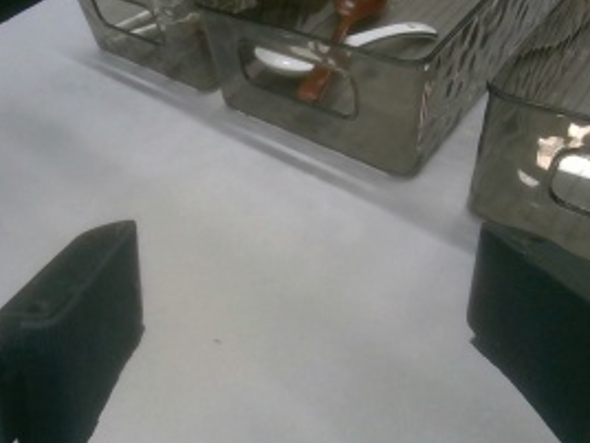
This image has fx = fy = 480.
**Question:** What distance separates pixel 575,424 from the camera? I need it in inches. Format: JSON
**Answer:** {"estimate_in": 3.0}

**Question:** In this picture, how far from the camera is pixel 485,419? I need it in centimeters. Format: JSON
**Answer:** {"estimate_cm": 19.3}

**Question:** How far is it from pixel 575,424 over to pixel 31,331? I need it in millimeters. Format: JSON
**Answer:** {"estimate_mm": 79}

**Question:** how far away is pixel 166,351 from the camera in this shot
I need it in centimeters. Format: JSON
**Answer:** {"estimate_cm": 22.5}

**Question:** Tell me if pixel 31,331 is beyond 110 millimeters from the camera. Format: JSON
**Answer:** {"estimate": false}

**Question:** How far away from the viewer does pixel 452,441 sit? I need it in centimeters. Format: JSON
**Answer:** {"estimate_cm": 18.9}

